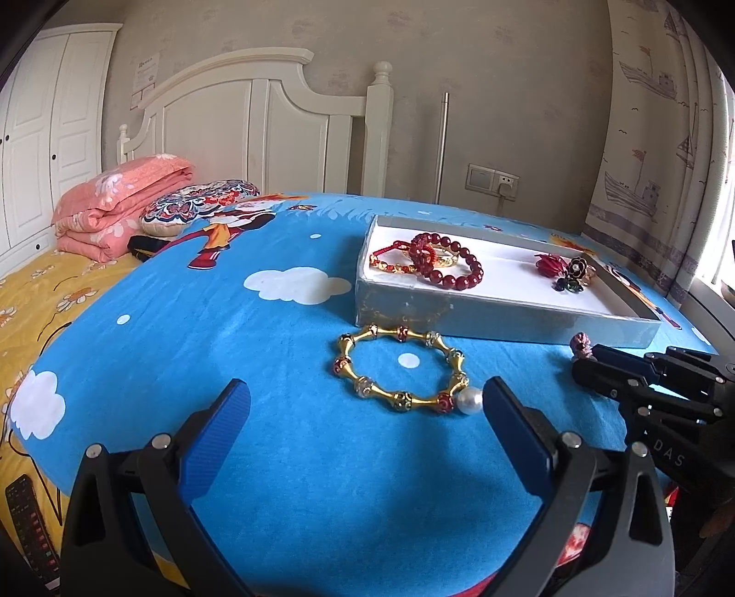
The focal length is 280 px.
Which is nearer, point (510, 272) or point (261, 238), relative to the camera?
point (510, 272)

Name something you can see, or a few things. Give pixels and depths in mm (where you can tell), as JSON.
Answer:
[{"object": "gold bamboo-link bracelet", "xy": [405, 368]}, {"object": "pearl", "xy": [469, 401], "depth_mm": 121}]

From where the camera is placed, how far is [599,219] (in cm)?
52.9

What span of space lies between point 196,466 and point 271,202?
0.451 metres

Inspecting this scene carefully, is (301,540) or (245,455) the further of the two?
(245,455)

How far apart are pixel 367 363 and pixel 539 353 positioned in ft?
0.390

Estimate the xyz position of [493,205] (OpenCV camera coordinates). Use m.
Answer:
(0.410, -0.313, 0.818)

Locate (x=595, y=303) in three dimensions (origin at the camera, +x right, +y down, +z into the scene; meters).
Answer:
(0.250, 0.001, 0.235)

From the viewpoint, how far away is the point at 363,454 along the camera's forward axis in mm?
105

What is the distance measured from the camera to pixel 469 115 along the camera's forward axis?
69.8 cm

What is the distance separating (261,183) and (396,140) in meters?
0.502

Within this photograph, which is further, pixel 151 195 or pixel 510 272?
pixel 151 195

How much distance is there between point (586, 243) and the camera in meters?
0.515

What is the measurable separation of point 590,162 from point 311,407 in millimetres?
1067

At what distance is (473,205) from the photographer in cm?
83.5

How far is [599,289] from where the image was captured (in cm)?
25.9

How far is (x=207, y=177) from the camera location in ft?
3.113

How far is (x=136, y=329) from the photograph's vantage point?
5.96 inches
